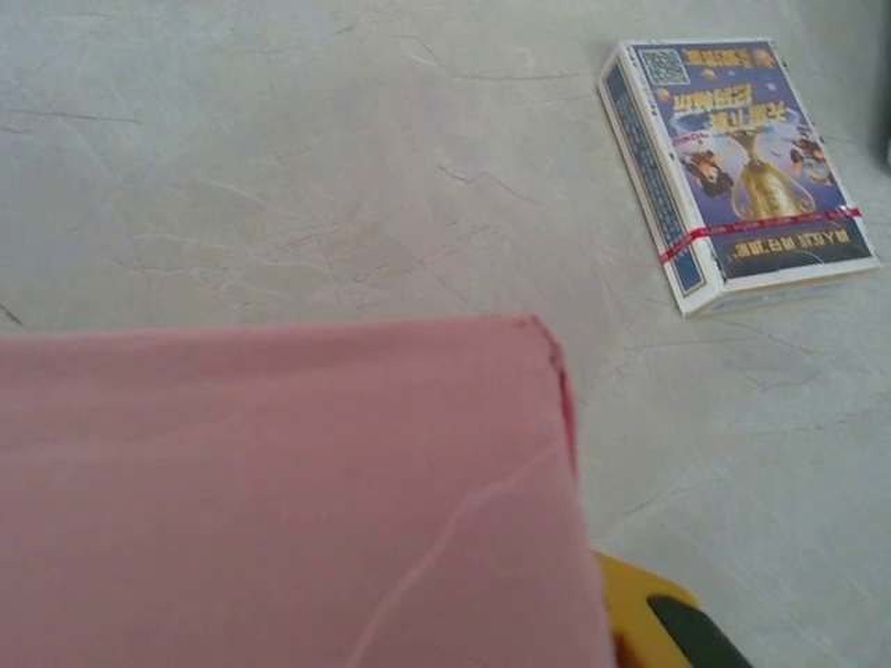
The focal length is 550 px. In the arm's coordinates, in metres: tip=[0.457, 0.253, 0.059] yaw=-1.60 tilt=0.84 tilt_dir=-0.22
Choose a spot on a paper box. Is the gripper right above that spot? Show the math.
Paper box: at (280, 487)
Going straight down, the gripper lands at: (413, 543)
Offset right in the picture ~ -0.030 m
Offset up in the picture ~ 0.011 m
Picture right, in the arm's axes = (cos(yaw), sin(yaw)) = (cos(-1.60), sin(-1.60)) = (-0.029, -1.000)
Picture up, in the arm's axes = (-sin(yaw), cos(yaw)) = (1.000, -0.029)
Move = offset right * picture right + offset up * picture up = -0.030 * (-0.029, -1.000) + 0.011 * (1.000, -0.029) = (0.012, 0.030) m
New position = tip + move = (0.457, 0.253) + (0.012, 0.030) = (0.469, 0.283) m
Distance to move = sqrt(0.012**2 + 0.030**2) = 0.032 m
Lined up (within 0.02 m)? 0.032 >= 0.02, so no
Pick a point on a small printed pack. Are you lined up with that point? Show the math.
Small printed pack: at (738, 167)
Going straight down, the gripper lands at: (413, 543)
Offset right in the picture ~ 0.094 m
Offset up in the picture ~ 0.103 m
Picture right, in the arm's axes = (cos(yaw), sin(yaw)) = (cos(-1.60), sin(-1.60)) = (-0.029, -1.000)
Picture up, in the arm's axes = (-sin(yaw), cos(yaw)) = (1.000, -0.029)
Move = offset right * picture right + offset up * picture up = 0.094 * (-0.029, -1.000) + 0.103 * (1.000, -0.029) = (0.100, -0.097) m
New position = tip + move = (0.457, 0.253) + (0.100, -0.097) = (0.557, 0.156) m
Distance to move = sqrt(0.100**2 + (-0.097)**2) = 0.139 m
Lined up (within 0.02 m)? 0.139 >= 0.02, so no
